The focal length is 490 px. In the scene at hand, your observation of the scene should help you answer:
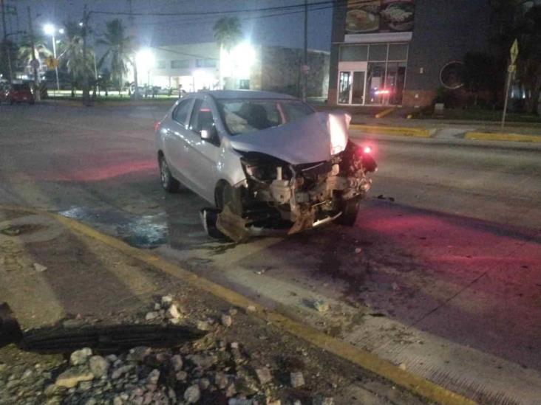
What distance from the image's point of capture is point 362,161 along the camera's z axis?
6.11 metres

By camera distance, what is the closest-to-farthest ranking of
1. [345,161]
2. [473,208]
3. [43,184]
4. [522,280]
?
[522,280]
[345,161]
[473,208]
[43,184]

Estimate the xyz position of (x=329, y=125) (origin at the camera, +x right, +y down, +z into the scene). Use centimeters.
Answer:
(70, -90, 571)

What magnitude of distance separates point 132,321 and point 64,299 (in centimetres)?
81

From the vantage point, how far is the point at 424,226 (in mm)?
6598

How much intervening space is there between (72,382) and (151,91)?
66.6m

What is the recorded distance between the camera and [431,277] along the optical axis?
4.91 metres

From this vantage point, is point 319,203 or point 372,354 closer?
point 372,354

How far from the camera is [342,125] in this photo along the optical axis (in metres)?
5.89

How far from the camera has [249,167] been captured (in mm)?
5383

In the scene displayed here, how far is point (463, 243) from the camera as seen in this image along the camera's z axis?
19.4 ft

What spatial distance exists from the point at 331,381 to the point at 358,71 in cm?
3328

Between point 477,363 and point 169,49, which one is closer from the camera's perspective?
point 477,363

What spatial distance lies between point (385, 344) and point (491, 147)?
42.0 feet

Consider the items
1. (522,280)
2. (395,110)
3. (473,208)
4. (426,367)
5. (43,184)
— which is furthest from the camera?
(395,110)

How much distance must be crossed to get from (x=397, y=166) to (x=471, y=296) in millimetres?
7094

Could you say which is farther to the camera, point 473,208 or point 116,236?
point 473,208

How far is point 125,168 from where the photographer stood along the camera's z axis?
10953 mm

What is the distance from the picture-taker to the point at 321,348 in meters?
3.59

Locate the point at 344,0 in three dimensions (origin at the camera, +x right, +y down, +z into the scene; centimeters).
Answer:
(434, -1196, 2869)

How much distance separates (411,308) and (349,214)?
2.21m

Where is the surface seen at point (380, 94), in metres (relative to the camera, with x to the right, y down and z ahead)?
(7.68, -7.55, 33.97)

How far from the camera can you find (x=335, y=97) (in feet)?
116
